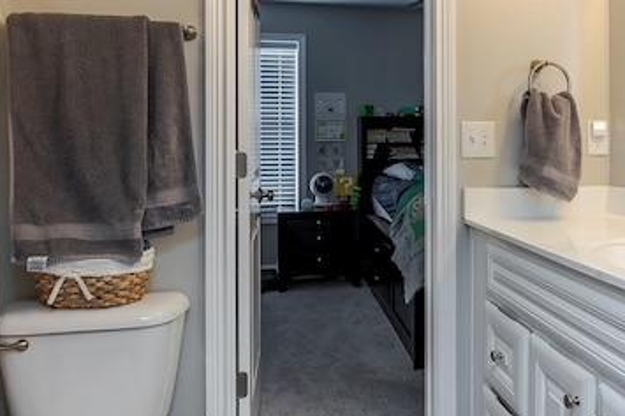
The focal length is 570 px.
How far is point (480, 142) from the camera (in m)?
1.857
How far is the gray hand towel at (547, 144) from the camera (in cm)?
177.9
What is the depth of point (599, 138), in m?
1.980
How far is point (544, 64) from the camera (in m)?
1.885
